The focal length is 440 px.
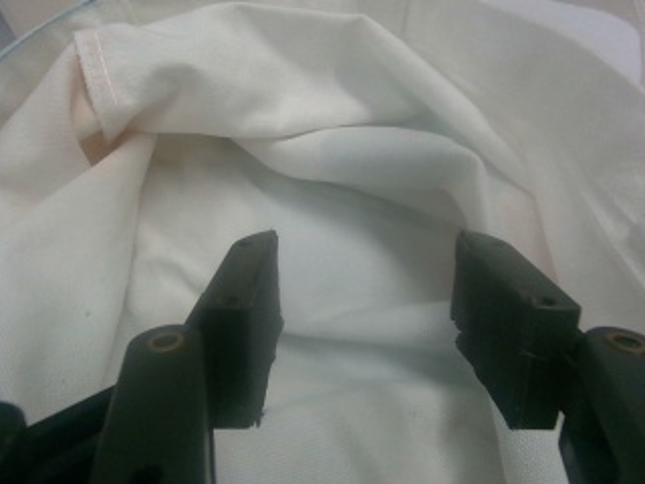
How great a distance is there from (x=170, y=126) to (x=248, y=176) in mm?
44

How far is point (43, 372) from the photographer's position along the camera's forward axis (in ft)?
0.39

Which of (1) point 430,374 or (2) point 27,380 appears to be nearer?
(2) point 27,380

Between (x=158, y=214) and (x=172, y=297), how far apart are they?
0.152ft

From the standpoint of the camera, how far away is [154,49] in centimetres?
16.5

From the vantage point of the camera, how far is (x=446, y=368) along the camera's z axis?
0.15 meters

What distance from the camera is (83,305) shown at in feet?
0.45

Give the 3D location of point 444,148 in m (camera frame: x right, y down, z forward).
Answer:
(0.048, -0.037, 0.170)

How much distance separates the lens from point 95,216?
0.15 meters

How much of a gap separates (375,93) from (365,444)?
0.481 feet

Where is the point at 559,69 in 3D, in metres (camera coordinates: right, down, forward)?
(0.083, -0.060, 0.152)

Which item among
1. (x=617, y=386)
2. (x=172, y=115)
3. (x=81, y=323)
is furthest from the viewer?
(x=172, y=115)

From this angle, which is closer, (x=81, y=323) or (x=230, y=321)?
(x=230, y=321)

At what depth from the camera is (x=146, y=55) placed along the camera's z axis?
0.16 metres

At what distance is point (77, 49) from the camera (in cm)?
16.1

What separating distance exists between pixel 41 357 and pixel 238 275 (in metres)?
0.08

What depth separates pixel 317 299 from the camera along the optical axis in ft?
0.58

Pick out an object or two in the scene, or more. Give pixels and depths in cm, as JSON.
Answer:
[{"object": "white fabric", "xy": [345, 170], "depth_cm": 18.5}]
